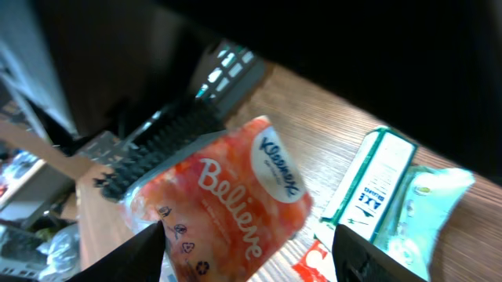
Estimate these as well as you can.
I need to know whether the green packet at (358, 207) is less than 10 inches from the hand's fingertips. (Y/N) Y
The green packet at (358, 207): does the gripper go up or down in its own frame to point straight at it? down
